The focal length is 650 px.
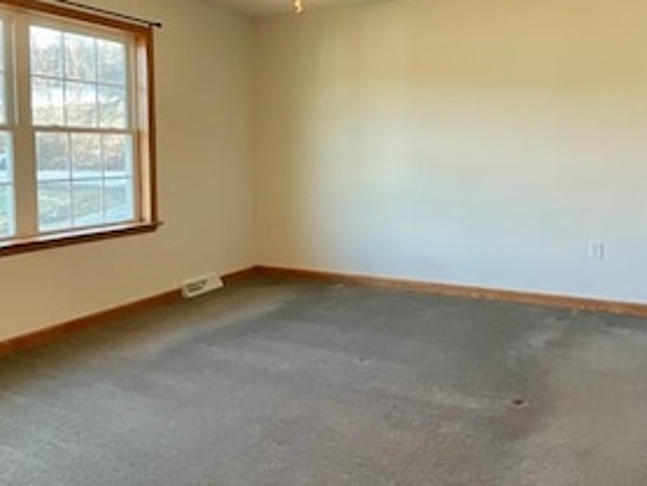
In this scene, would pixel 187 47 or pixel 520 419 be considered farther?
pixel 187 47

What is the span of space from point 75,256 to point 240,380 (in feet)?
5.13

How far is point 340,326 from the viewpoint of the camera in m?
4.35

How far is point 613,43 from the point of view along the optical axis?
14.4 ft

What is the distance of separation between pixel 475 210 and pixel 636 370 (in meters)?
1.88

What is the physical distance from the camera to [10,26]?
3.72 m

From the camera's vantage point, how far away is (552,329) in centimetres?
425

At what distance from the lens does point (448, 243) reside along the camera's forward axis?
522cm

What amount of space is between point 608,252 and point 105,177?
3583mm

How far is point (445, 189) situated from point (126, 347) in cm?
268

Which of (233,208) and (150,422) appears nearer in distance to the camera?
(150,422)

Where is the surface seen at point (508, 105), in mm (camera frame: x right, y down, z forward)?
(1383, -1042, 4825)

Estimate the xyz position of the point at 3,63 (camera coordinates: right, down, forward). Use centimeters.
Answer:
(-187, -106, 373)

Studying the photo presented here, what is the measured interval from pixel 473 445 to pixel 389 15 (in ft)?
11.9

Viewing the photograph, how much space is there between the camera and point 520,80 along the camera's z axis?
187 inches

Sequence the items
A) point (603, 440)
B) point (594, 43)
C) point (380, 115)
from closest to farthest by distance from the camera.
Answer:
point (603, 440), point (594, 43), point (380, 115)

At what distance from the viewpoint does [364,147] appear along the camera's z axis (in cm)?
546

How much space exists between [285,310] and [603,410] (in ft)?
7.69

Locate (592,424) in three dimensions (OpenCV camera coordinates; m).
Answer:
(1.15, 0.76, 2.87)

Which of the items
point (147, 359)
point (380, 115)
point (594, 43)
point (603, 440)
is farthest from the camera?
point (380, 115)

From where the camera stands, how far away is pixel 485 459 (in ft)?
8.41

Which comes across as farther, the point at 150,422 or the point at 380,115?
the point at 380,115

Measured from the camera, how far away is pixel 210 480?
2.43 m
